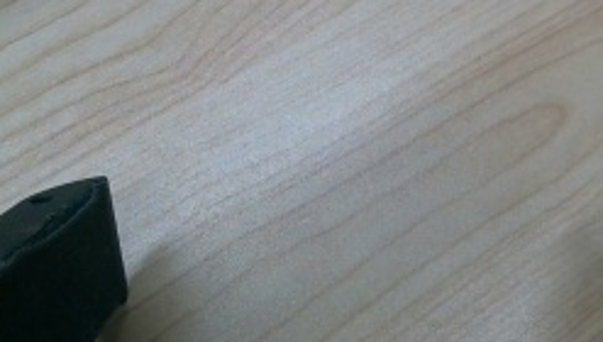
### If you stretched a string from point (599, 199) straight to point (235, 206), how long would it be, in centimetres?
7.1 centimetres.

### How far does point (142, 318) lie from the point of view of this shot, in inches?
3.7 inches.

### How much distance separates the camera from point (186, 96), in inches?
4.6 inches.

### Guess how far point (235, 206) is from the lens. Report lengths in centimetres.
10.4 centimetres.

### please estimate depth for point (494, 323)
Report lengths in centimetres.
9.0 centimetres.

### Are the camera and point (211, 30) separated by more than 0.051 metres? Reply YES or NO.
YES.

